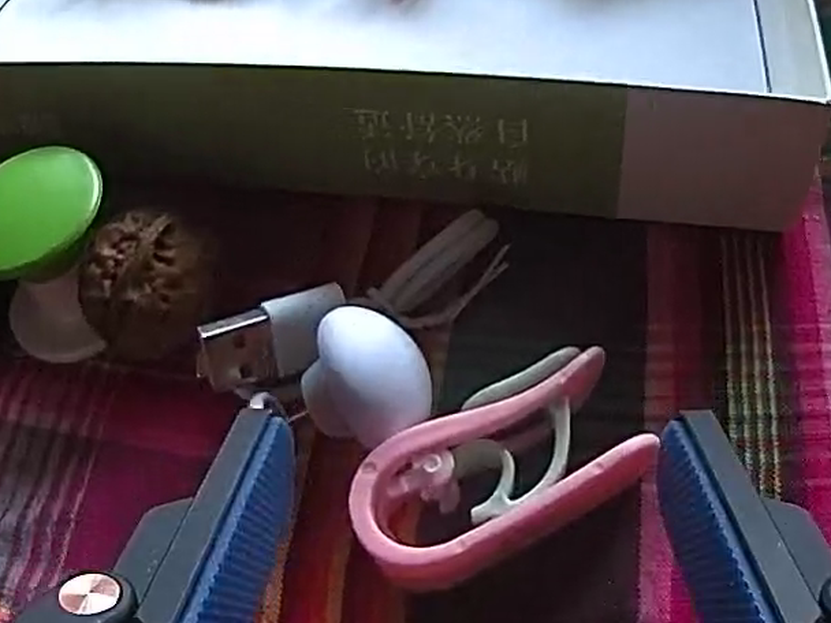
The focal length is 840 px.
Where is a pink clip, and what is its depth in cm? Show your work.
Pixel: (417, 469)
Edges: (464, 408), (535, 541)
Apparent span = √((535 - 464)² + (541 - 408)²) = 151 px
Actual span ≈ 2.3 cm
Depth = focal length × actual span / apparent span = 840 × 2.3 / 151 = 12.8 cm
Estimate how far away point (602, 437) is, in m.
0.142
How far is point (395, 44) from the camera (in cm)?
21.4
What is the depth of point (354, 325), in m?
0.132
